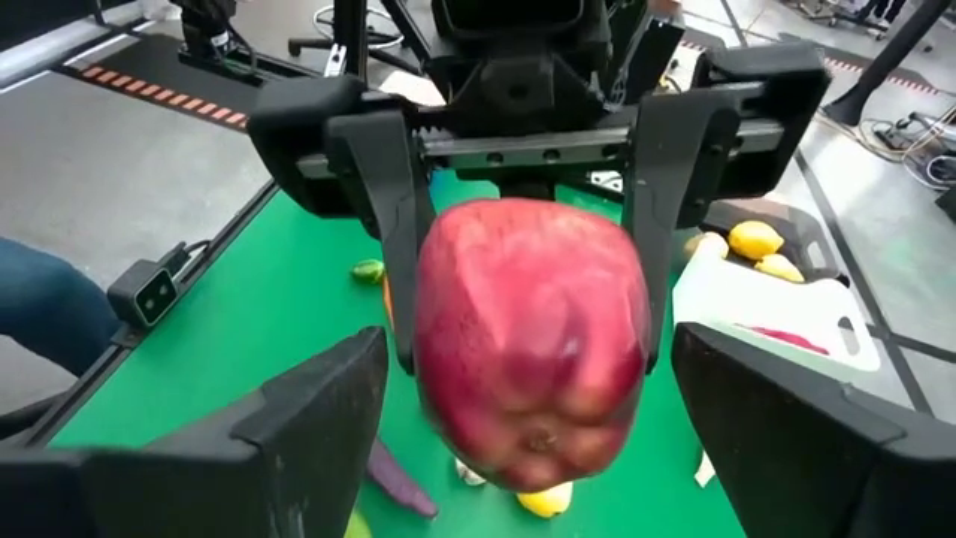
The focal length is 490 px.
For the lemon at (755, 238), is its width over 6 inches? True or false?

false

